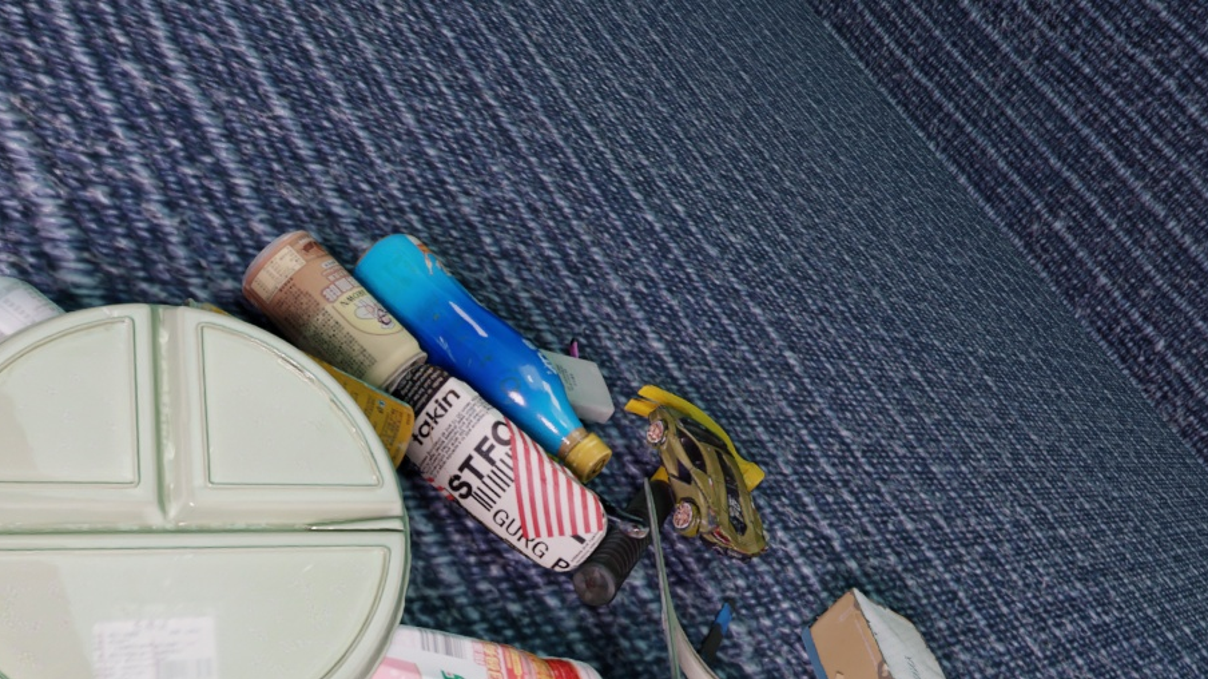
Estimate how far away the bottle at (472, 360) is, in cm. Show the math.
Opposite edges: (371, 247), (606, 464)
Real size across the view ≈ 21.9 cm
Size in pixels = √((606 - 371)² + (464 - 247)²) = 320 px
Focal length ≈ 1230 px
Depth = focal length · real size / size in pixels = 1230 · 21.9 / 320 = 84.2 cm
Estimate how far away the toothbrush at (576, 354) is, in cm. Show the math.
Opposite edges: (572, 336), (589, 479)
Real size across the view ≈ 11.3 cm
Size in pixels = √((589 - 572)² + (479 - 336)²) = 144 px
Depth = focal length · real size / size in pixels = 1230 · 11.3 / 144 = 96.5 cm
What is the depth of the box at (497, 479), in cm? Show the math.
Opposite edges: (391, 386), (591, 553)
Real size across the view ≈ 16.8 cm
Size in pixels = √((591 - 391)² + (553 - 386)²) = 261 px
Depth = focal length · real size / size in pixels = 1230 · 16.8 / 261 = 79.2 cm
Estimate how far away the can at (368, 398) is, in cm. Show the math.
Opposite edges: (188, 299), (402, 463)
Real size across the view ≈ 15.6 cm
Size in pixels = √((402 - 188)² + (463 - 299)²) = 270 px
Depth = focal length · real size / size in pixels = 1230 · 15.6 / 270 = 71.1 cm
